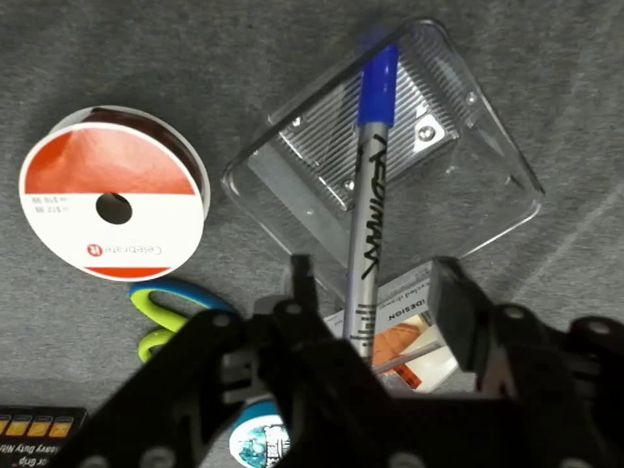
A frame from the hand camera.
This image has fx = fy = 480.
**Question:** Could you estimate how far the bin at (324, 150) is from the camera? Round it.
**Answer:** 0.27 meters

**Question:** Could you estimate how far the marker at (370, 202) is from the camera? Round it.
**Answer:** 0.21 meters

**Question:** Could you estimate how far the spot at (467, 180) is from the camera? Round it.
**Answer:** 0.28 meters

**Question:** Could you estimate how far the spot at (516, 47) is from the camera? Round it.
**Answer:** 0.24 meters

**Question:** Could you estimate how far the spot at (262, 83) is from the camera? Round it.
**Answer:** 0.25 meters

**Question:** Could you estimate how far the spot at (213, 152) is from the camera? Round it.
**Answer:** 0.27 meters

